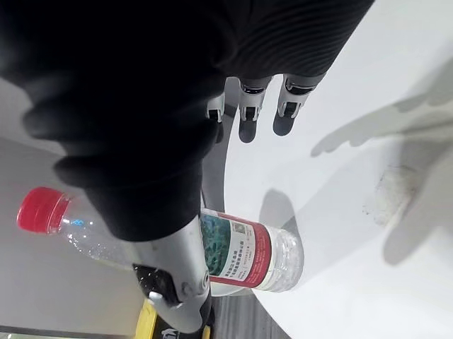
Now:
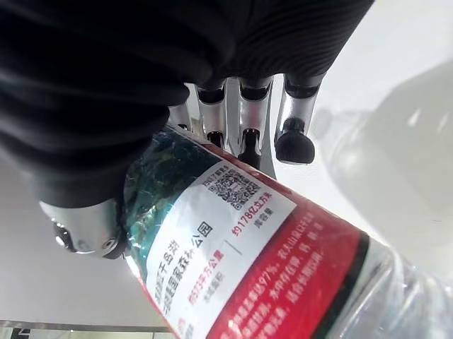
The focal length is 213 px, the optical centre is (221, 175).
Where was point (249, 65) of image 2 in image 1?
on the gripper
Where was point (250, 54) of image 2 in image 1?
on the gripper
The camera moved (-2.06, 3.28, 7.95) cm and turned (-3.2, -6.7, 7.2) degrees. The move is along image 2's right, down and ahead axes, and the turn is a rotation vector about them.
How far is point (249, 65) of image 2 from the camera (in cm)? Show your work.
Match in image 1: it moves with the camera, so can't triangulate
Depth ≈ 6.9 cm
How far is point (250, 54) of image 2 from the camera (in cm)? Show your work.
Match in image 1: it moves with the camera, so can't triangulate
Depth ≈ 6.5 cm
